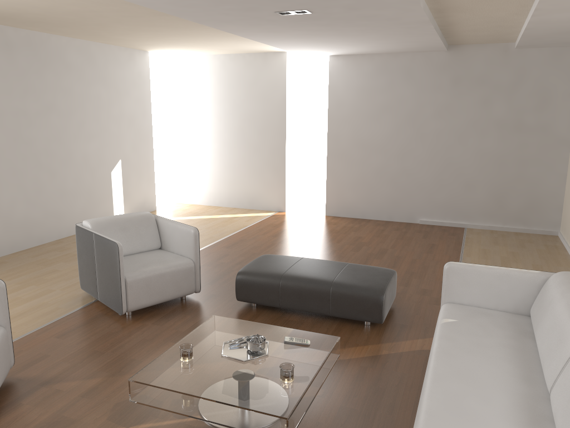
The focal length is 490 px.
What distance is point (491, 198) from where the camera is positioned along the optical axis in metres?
7.11

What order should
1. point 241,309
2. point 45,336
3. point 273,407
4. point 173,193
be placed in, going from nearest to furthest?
point 273,407 < point 45,336 < point 241,309 < point 173,193

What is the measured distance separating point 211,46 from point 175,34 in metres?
1.21

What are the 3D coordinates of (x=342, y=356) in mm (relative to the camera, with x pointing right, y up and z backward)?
(402, -997, -3445)

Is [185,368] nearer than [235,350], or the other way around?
[185,368]

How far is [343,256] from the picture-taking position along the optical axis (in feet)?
19.2

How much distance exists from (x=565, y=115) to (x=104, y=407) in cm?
653

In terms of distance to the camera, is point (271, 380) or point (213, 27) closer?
point (271, 380)

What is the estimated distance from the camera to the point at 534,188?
6.88 metres

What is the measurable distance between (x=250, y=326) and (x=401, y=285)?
214 centimetres

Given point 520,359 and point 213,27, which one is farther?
point 213,27

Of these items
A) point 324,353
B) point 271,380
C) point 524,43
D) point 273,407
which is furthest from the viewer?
point 524,43

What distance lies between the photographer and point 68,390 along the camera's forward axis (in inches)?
118

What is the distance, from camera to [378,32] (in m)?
5.30

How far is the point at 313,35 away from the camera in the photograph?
18.4 feet

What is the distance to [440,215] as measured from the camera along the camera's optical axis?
7.42 meters

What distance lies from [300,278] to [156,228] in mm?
1580

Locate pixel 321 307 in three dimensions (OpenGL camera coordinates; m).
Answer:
(0.29, -0.76, -3.98)

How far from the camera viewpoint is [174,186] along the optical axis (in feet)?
29.7

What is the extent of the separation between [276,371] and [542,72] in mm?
5913

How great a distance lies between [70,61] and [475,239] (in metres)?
5.85

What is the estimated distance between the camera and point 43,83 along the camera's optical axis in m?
6.09

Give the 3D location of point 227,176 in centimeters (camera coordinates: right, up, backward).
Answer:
(-101, 65, -862)
